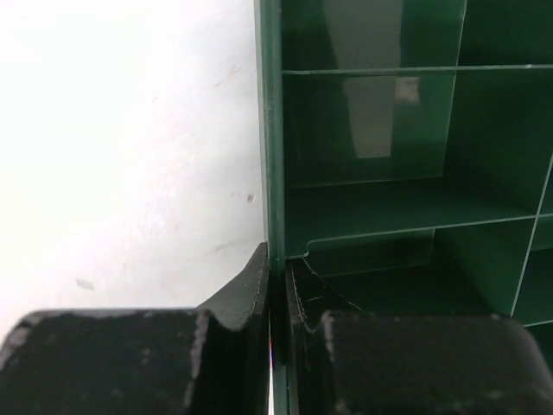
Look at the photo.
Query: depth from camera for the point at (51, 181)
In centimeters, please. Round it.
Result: 19 cm
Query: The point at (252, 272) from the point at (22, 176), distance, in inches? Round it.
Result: 6 in
